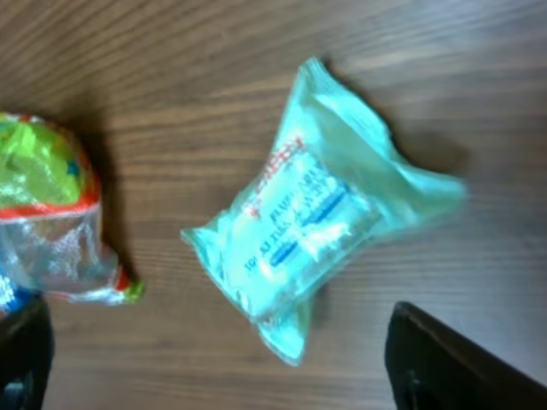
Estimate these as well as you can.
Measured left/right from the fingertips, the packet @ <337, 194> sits 5 cm to the right.
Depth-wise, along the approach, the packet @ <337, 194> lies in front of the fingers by 8 cm.
